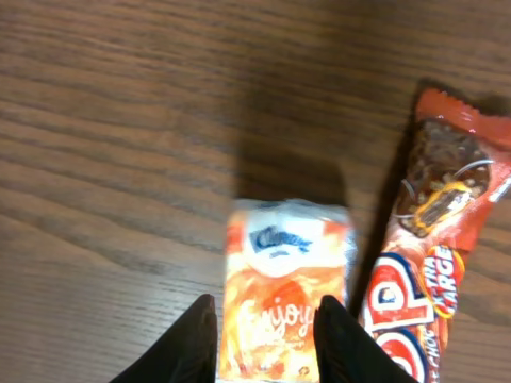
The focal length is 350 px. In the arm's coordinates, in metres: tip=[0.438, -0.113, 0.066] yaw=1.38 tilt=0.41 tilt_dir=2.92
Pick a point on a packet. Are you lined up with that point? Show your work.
Packet: pixel (290, 250)
Going straight down, the gripper lands at: (259, 275)
Gap right in the picture ≈ 0.012 m
Gap up in the picture ≈ 0.008 m
Picture right, in the arm's axes = (cos(yaw), sin(yaw)) = (cos(1.38), sin(1.38)) = (0.190, 0.982)
Picture up, in the arm's axes = (-sin(yaw), cos(yaw)) = (-0.982, 0.190)
Move = gap right * picture right + gap up * picture up = 0.012 * (0.190, 0.982) + 0.008 * (-0.982, 0.190) = (-0.006, 0.013) m
New position = tip + move = (0.438, -0.113) + (-0.006, 0.013) = (0.432, -0.100) m
Distance to move = sqrt((-0.006)^2 + 0.013^2) = 0.014 m
Lined up (within 0.02 m)? 0.014 < 0.02, so yes
